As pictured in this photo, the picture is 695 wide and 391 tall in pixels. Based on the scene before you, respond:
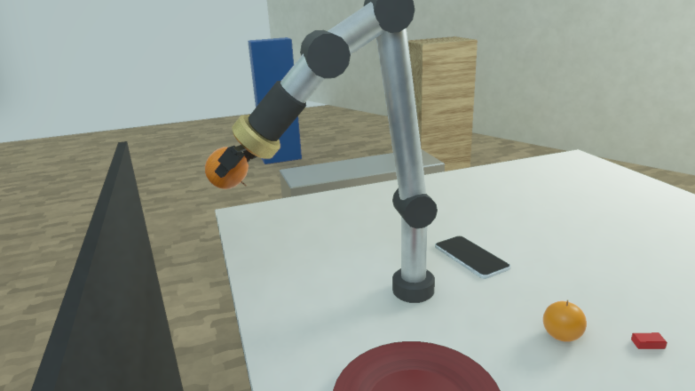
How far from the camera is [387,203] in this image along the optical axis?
4.253 feet

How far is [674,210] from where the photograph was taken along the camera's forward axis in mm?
1185

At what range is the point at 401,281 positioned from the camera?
2.922 feet

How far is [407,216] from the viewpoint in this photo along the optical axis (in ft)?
2.68

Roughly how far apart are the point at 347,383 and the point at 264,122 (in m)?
0.39

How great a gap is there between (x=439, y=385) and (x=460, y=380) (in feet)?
0.10

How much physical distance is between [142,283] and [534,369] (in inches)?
30.81

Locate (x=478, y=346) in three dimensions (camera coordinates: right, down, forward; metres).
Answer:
(0.206, 0.235, 0.776)

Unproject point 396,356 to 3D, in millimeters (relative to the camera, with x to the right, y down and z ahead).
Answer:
(73, 242, 745)

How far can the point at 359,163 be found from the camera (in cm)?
202.8

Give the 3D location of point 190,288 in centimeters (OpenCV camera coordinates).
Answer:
(-65.6, 38.7, 206.8)

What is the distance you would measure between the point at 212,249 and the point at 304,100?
1.82 meters

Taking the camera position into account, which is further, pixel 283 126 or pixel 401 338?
pixel 401 338

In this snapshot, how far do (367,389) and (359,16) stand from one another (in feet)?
1.70

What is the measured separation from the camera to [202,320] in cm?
186.2

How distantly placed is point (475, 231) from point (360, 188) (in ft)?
1.25

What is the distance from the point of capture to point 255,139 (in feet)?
2.28

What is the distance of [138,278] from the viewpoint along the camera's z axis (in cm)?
101.5

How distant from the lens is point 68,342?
0.50 meters
